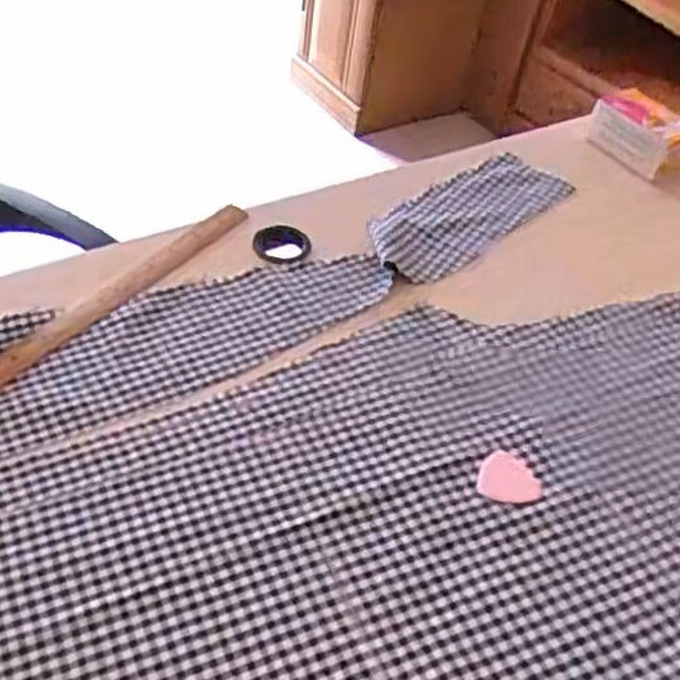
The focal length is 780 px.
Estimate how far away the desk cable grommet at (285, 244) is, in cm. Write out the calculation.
Edges: (252, 244), (311, 244)
Physical span ≈ 6.0 cm
Span in the image = 311 − 252 = 59 px
Distance = focal length × physical span ÷ span in the image = 780 × 6.0 ÷ 59 = 79.3 cm
